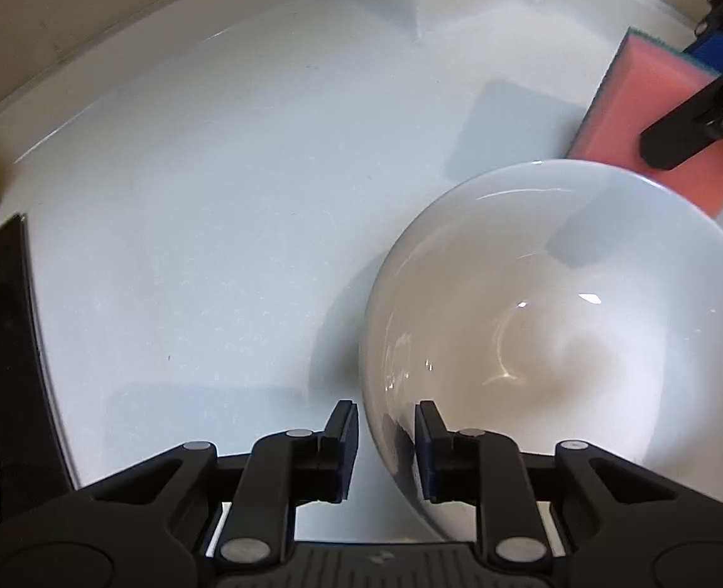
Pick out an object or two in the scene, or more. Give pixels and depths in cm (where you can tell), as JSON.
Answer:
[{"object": "sponge", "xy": [655, 113]}, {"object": "white bowl", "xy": [573, 346], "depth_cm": 19.9}]

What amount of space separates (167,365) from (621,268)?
0.901 feet

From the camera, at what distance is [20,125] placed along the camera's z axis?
1.312 feet

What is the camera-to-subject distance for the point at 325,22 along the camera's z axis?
0.457 metres

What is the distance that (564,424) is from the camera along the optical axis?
0.195 m

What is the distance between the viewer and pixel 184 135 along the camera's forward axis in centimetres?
41.1

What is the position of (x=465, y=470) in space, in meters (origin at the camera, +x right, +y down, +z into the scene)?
(0.023, 0.039, 0.099)

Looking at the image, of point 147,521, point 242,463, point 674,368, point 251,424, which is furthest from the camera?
point 251,424

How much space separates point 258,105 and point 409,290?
0.317m

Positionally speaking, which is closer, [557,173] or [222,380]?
[557,173]

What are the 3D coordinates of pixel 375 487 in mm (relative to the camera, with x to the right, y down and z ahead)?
(6, 98, 227)

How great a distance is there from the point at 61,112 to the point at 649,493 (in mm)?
572

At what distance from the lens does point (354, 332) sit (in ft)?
0.945

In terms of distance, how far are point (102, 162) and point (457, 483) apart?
0.458 metres

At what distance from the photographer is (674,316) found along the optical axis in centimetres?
17.6

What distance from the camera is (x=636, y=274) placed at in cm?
18.4

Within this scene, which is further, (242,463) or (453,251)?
(453,251)

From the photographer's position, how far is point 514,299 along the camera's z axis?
0.659 ft
